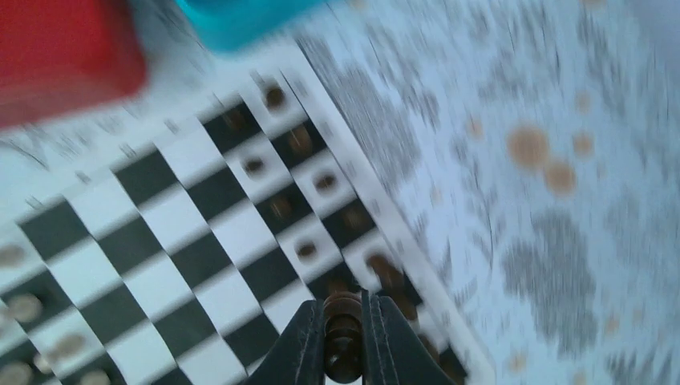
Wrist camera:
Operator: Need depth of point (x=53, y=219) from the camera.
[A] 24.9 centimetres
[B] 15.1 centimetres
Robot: A
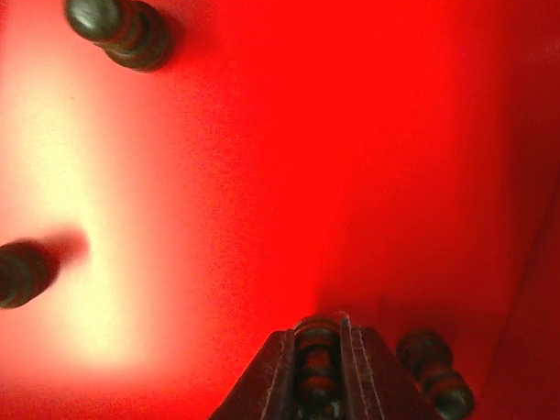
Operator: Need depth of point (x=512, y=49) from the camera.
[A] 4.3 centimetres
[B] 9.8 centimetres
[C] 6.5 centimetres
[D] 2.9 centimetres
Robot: B
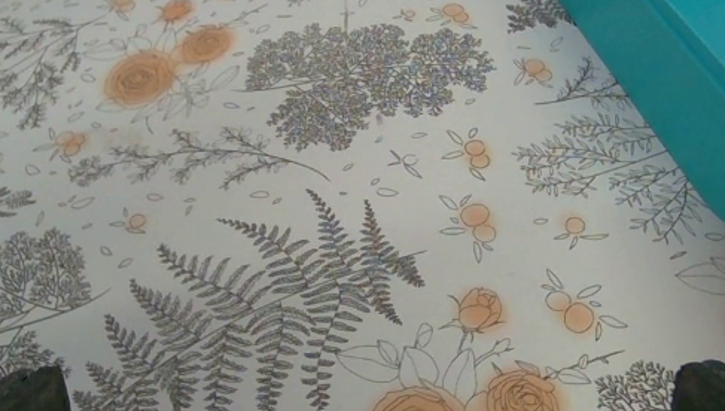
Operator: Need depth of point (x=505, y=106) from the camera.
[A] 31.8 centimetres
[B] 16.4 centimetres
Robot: A
